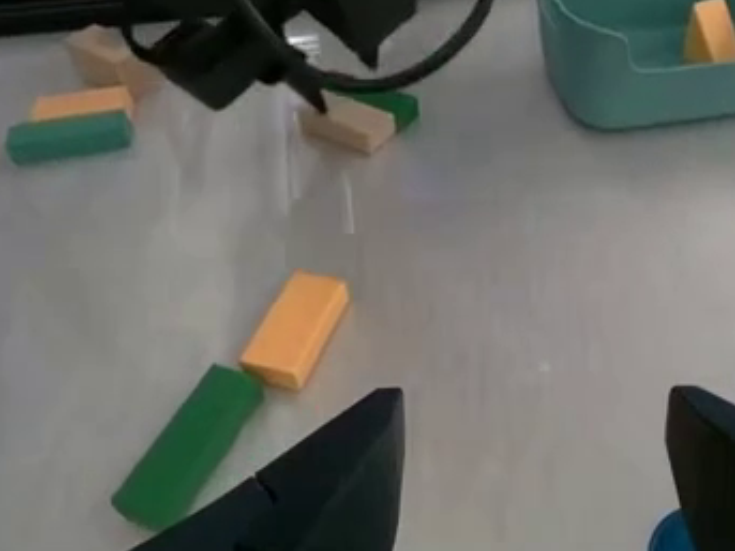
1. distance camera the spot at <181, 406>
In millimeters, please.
Estimated at 323 mm.
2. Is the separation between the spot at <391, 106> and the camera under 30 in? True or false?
true
